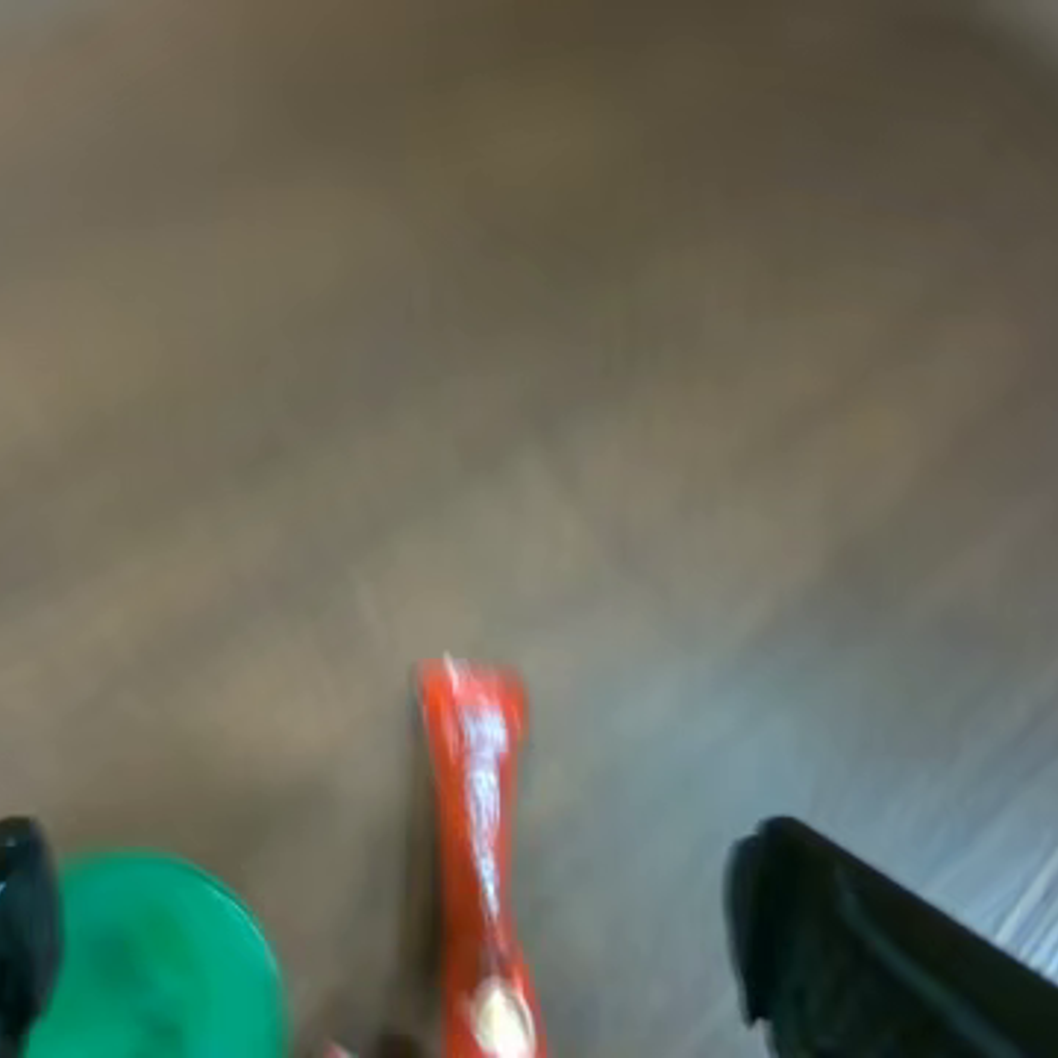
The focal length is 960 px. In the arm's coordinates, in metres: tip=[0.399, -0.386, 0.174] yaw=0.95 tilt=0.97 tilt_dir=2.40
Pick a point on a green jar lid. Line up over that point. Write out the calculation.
Green jar lid: pixel (166, 956)
Going straight down, the gripper lands at: (282, 986)
Error right in the picture ≈ -0.027 m
Error up in the picture ≈ -0.001 m
Picture right, in the arm's axes = (cos(yaw), sin(yaw)) = (cos(0.95), sin(0.95)) = (0.582, 0.813)
Picture up, in the arm's axes = (-sin(yaw), cos(yaw)) = (-0.813, 0.582)
Move = error right × picture right + error up × picture up = -0.027 × (0.582, 0.813) + (-0.001) × (-0.813, 0.582) = (-0.015, -0.023) m
New position = tip + move = (0.399, -0.386) + (-0.015, -0.023) = (0.384, -0.409) m
Length of the move = √((-0.015)² + (-0.023)²) = 0.027 m
Lined up before moving (within 0.02 m)? 0.027 ≥ 0.02, so no
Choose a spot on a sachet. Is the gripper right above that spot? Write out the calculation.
Sachet: pixel (468, 853)
Going straight down, the gripper lands at: (282, 986)
Error right in the picture ≈ 0.051 m
Error up in the picture ≈ 0.035 m
Picture right, in the arm's axes = (cos(yaw), sin(yaw)) = (cos(0.95), sin(0.95)) = (0.582, 0.813)
Picture up, in the arm's axes = (-sin(yaw), cos(yaw)) = (-0.813, 0.582)
Move = error right × picture right + error up × picture up = 0.051 × (0.582, 0.813) + 0.035 × (-0.813, 0.582) = (0.001, 0.062) m
New position = tip + move = (0.399, -0.386) + (0.001, 0.062) = (0.400, -0.324) m
Length of the move = √(0.001² + 0.062²) = 0.062 m
Lined up (within 0.02 m)? 0.062 ≥ 0.02, so no
